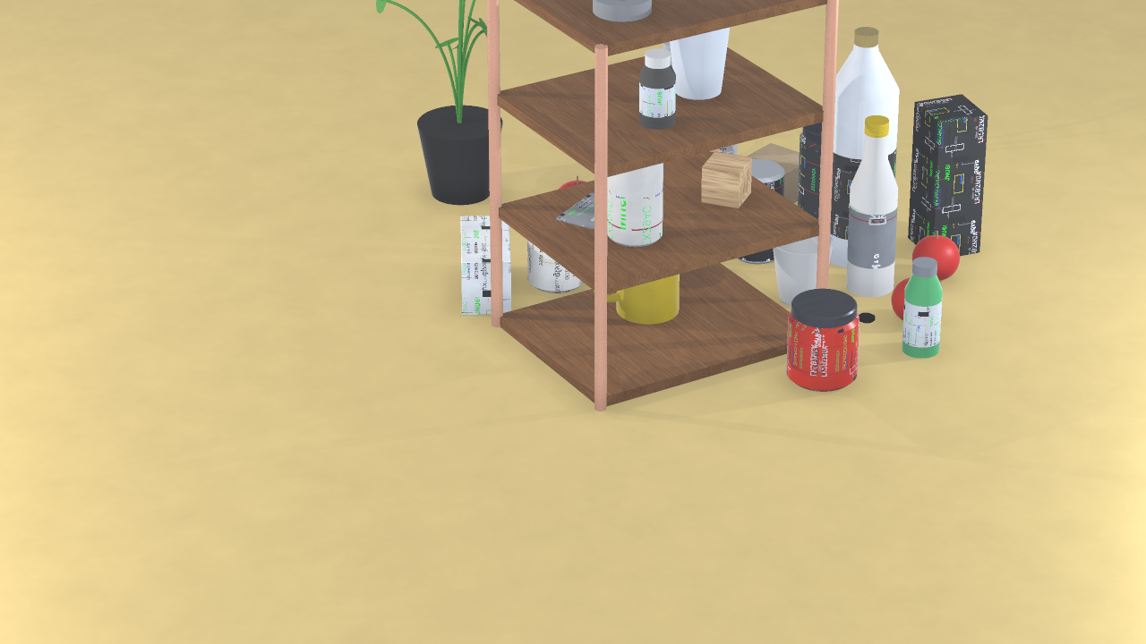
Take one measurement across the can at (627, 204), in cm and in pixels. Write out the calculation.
Physical size ≈ 6.5 cm
Edge pixels: (607, 204), (662, 204)
Size in pixels = 662 - 607 = 55 px
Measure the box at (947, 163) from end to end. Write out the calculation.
Physical size ≈ 17.9 cm
Edge pixels: (944, 235), (951, 96)
Size in pixels = √((951 - 944)² + (235 - 96)²) = 139 px
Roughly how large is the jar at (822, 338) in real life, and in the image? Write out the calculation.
Physical size ≈ 12.2 cm
Edge pixels: (820, 391), (825, 289)
Size in pixels = √((825 - 820)² + (391 - 289)²) = 102 px
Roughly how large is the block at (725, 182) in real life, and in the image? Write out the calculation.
Physical size ≈ 6.3 cm
Edge pixels: (722, 205), (730, 154)
Size in pixels = √((730 - 722)² + (205 - 154)²) = 52 px
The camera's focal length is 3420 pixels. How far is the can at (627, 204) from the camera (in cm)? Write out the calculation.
Distance = focal length · physical size / size in pixels = 3420 · 6.5 / 55 = 404.2 cm
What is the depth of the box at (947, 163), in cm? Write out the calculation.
Distance = focal length · physical size / size in pixels = 3420 · 17.9 / 139 = 440.4 cm
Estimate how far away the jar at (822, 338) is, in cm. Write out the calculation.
Distance = focal length · physical size / size in pixels = 3420 · 12.2 / 102 = 409.1 cm
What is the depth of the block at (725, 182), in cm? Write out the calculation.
Distance = focal length · physical size / size in pixels = 3420 · 6.3 / 52 = 414.3 cm
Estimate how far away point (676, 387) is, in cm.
409.6
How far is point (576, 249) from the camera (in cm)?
405.8
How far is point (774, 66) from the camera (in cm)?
494.8
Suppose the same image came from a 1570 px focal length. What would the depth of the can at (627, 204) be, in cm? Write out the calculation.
Distance = focal length · physical size / size in pixels = 1570 · 6.5 / 55 = 185.5 cm
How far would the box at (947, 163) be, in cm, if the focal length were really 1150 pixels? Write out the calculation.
Distance = focal length · physical size / size in pixels = 1150 · 17.9 / 139 = 148.1 cm
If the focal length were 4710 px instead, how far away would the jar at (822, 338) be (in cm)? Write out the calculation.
Distance = focal length · physical size / size in pixels = 4710 · 12.2 / 102 = 563.4 cm
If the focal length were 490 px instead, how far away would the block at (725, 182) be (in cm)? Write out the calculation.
Distance = focal length · physical size / size in pixels = 490 · 6.3 / 52 = 59.4 cm
